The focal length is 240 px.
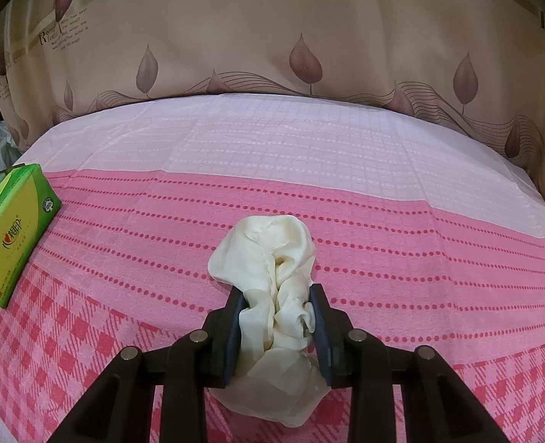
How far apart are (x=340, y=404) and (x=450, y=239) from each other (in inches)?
5.89

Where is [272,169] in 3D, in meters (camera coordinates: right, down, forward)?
(0.000, -0.046, 0.204)

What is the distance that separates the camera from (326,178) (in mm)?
196

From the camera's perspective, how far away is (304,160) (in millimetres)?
213

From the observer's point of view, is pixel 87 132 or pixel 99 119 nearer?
pixel 87 132

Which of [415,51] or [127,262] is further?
[415,51]

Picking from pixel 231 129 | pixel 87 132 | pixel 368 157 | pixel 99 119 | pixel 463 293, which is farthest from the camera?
pixel 99 119

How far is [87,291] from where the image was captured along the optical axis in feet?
0.411

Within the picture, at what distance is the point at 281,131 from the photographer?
0.826 ft

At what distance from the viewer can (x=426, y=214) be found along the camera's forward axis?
6.66 inches

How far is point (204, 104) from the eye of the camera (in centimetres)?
32.1

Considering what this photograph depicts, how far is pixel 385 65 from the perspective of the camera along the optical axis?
249mm

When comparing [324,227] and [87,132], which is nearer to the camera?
[324,227]

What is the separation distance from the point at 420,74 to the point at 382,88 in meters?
0.069

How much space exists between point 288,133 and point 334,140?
2.00 inches

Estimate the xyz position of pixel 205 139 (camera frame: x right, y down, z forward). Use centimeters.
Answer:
(-7.4, -9.1, 24.5)

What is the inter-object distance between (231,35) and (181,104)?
0.454ft

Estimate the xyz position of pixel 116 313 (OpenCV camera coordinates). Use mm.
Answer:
(-99, 57, 117)

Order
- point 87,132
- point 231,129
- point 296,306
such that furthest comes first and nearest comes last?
point 87,132 → point 231,129 → point 296,306

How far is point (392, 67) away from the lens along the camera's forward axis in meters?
0.250

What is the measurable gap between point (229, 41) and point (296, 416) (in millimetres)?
422

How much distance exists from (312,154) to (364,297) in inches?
5.65

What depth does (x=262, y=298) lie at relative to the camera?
0.101m
